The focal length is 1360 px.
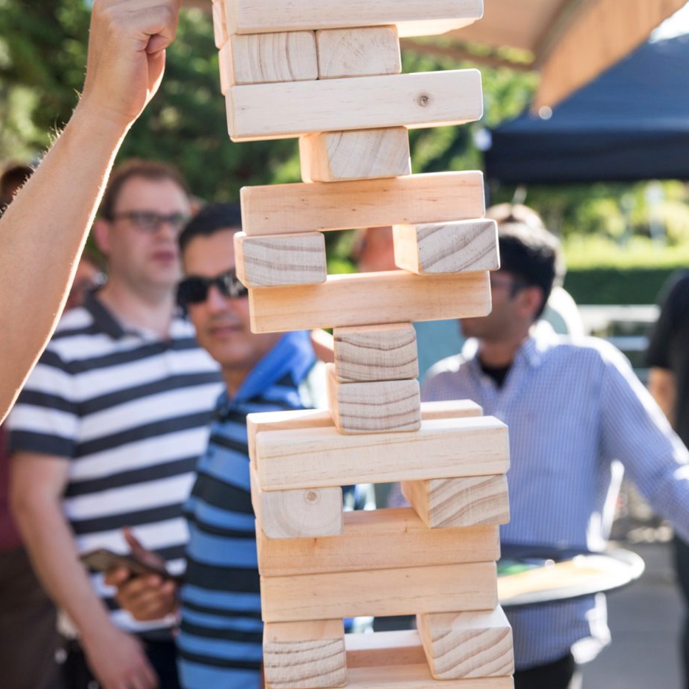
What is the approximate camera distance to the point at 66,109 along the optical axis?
36.7 ft

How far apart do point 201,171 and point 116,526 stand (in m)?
8.48

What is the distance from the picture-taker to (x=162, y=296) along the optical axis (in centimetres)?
354

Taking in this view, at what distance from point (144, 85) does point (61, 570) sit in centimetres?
211

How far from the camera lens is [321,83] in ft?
4.38

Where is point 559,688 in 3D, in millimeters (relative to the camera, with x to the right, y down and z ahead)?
(512, 820, 3241)

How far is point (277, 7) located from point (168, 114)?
10.6 meters

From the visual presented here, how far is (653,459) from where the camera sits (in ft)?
10.9

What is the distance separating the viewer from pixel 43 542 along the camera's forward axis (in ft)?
10.6

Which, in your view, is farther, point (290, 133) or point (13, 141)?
point (13, 141)

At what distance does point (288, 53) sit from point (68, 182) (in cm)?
26

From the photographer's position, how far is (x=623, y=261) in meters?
19.2

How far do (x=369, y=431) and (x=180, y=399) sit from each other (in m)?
2.05

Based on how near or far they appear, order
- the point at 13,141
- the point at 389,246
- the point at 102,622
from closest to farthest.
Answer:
the point at 102,622
the point at 389,246
the point at 13,141

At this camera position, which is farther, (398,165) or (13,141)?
(13,141)

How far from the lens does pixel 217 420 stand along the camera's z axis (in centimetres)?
277

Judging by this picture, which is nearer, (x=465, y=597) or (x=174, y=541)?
(x=465, y=597)

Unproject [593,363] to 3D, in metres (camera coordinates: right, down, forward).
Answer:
(0.63, 0.05, 3.42)

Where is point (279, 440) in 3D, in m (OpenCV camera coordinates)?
(-0.06, 0.10, 1.37)

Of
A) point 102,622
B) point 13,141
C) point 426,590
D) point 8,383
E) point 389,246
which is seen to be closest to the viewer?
point 8,383

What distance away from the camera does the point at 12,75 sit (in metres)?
11.6

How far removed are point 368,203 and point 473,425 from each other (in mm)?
252

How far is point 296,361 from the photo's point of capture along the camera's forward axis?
267 cm
